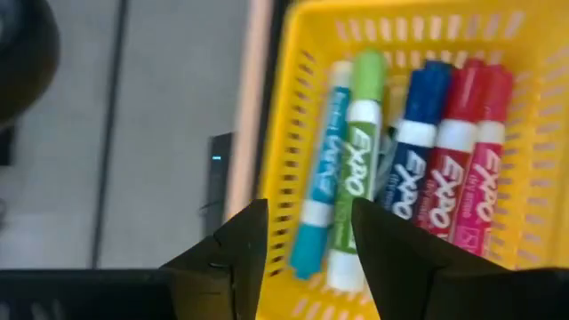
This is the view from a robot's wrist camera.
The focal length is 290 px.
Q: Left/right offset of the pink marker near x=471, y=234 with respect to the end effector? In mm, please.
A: right 70 mm
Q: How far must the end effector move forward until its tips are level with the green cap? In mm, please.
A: 56 mm
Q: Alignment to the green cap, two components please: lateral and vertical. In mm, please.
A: right 32 mm, then up 45 mm
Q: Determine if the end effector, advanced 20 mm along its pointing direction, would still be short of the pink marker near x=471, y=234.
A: nope
